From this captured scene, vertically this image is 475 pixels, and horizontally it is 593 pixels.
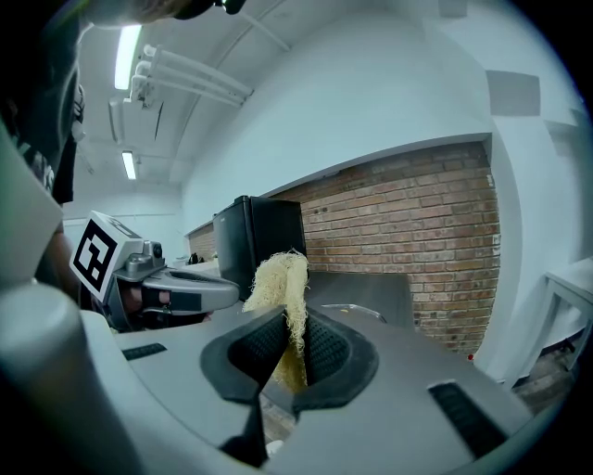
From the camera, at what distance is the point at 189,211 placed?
2777 mm

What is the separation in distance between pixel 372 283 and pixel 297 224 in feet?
1.685

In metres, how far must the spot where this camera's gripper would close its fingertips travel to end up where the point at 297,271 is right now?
0.025

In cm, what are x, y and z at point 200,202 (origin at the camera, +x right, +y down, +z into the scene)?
(-170.8, -56.3, 220.8)

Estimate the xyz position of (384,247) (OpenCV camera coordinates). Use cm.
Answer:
(52.4, 7.8, 73.9)

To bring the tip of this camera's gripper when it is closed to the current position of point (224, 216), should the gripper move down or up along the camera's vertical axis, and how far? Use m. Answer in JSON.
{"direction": "up", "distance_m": 0.141}

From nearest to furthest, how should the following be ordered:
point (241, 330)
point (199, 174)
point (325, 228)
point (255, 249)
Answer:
point (241, 330) → point (255, 249) → point (325, 228) → point (199, 174)

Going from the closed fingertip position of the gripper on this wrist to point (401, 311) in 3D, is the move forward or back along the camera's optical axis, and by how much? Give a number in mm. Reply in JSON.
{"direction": "forward", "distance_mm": 266}

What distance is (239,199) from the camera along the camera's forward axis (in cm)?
56.1

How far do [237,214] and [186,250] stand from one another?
389.1 cm

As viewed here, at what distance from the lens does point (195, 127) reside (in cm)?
168.9

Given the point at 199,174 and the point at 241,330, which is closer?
the point at 241,330

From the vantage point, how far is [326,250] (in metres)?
0.978

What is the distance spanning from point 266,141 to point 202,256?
2783 mm

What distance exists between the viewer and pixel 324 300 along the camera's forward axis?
1.892 ft

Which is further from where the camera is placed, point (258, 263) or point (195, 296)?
point (258, 263)

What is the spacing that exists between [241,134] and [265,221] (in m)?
1.380

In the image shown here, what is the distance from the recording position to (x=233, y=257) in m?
0.640

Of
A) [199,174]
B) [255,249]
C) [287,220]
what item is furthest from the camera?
[199,174]

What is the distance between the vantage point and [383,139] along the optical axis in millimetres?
572

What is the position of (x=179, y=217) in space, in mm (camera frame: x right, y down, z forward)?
(-3203, -453, 3196)

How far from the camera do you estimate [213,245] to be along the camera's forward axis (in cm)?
227.6

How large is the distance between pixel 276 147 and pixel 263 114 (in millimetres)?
502

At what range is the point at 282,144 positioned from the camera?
984 millimetres

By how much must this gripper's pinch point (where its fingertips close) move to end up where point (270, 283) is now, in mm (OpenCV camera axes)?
(-16, -9, 13)

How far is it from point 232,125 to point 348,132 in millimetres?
1615
